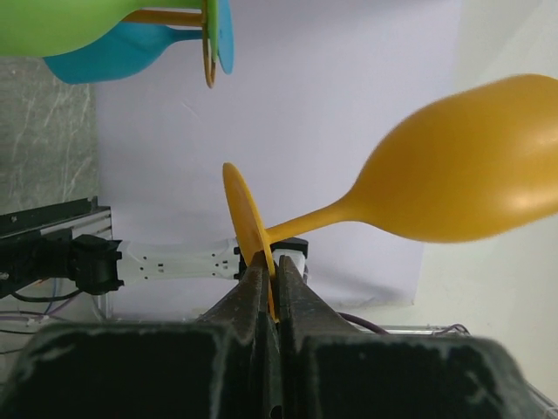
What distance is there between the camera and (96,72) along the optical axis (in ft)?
1.070

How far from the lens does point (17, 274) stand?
50.2 cm

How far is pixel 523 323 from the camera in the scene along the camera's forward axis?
1006 mm

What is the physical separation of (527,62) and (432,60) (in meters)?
0.252

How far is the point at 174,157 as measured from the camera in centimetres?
83.4

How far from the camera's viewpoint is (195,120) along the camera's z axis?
2.693ft

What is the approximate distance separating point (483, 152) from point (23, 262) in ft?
2.012

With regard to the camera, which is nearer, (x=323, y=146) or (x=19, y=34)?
(x=19, y=34)

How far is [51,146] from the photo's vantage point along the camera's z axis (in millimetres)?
605

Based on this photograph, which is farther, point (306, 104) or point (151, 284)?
point (151, 284)

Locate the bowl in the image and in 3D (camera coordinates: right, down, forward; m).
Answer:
(471, 183), at (0.079, -0.011, 0.137)

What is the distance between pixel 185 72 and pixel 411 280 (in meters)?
0.811

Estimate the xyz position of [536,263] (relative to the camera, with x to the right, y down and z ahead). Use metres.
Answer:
(0.746, 0.148, 0.970)

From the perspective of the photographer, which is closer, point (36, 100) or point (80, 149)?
point (36, 100)

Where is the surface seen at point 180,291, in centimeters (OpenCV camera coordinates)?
(-26.0, 21.2, 90.3)

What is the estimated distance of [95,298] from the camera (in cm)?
82.4

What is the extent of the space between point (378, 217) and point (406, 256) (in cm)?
85.9

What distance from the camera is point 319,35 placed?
802mm
